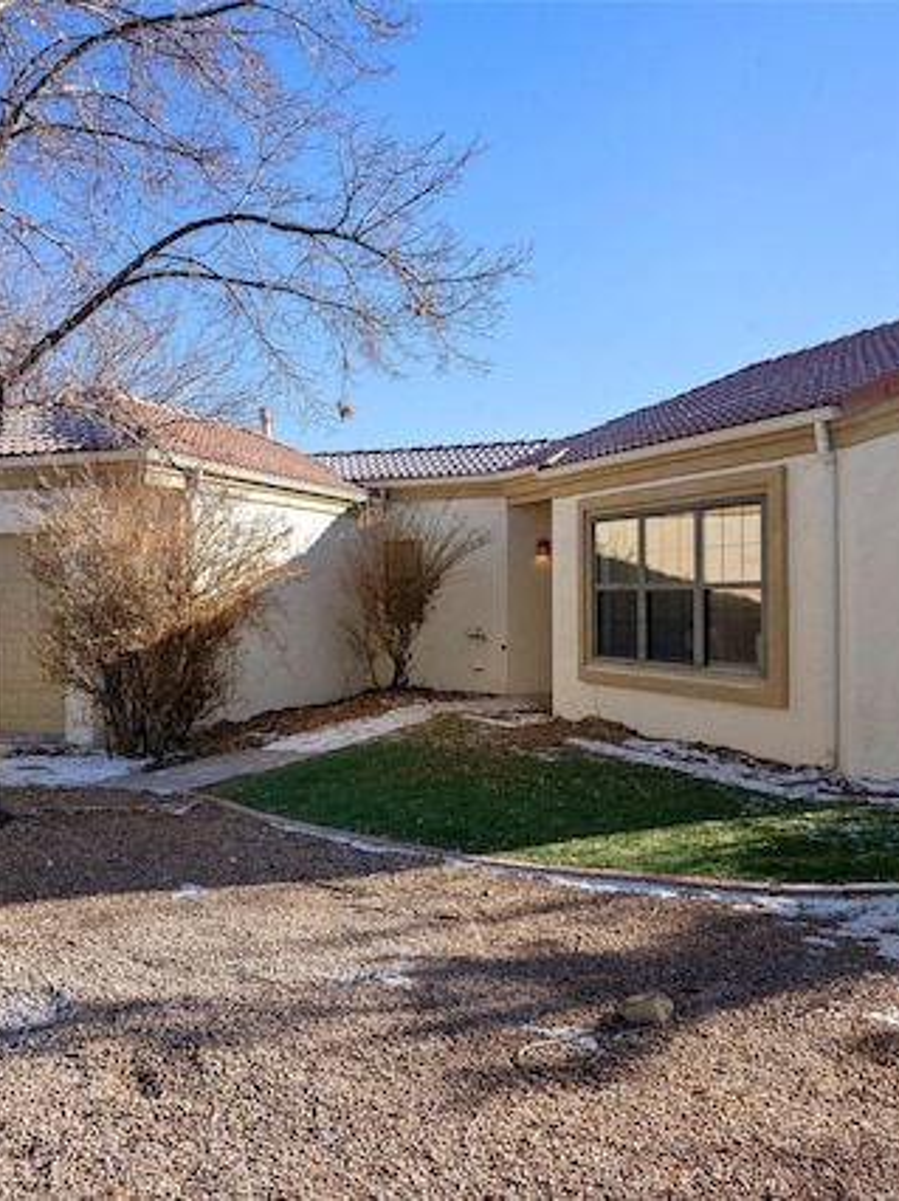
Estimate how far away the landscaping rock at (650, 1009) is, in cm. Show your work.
Edge pixels: (617, 1010), (675, 1009)
Physical span ≈ 22.5 cm
Apparent span = sqrt((675 - 617)^2 + (1010 - 1009)^2) = 58 px
Focal length ≈ 1040 px
Depth = focal length * physical span / apparent span = 1040 * 22.5 / 58 = 403.4 cm
